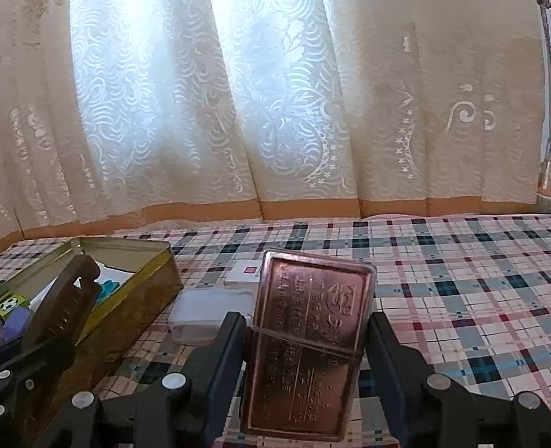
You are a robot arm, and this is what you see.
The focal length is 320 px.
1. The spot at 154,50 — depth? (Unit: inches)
Roughly 16.7 inches from the viewpoint.
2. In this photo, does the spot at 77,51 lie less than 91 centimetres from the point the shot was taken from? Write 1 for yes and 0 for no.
1
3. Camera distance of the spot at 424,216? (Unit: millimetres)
437 millimetres, roughly.
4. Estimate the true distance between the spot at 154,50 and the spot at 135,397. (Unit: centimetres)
It's about 49.9 centimetres.
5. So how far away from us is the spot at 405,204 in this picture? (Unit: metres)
I'd estimate 0.441 metres.
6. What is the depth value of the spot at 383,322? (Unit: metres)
The spot at 383,322 sits about 0.104 metres away.
